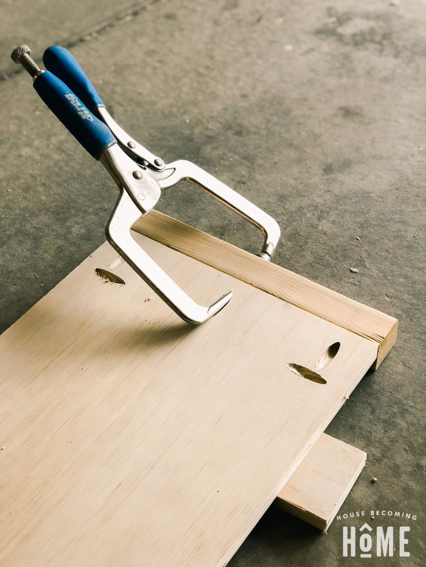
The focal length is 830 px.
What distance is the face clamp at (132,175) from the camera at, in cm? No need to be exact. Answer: 76 cm.
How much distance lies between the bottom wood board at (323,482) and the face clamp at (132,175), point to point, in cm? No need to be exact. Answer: 32 cm.
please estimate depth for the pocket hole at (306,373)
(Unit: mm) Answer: 738 mm.
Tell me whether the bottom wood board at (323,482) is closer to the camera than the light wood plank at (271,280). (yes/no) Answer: Yes.
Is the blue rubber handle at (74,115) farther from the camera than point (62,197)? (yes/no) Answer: No.
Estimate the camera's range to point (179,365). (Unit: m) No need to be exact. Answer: 0.75 m.
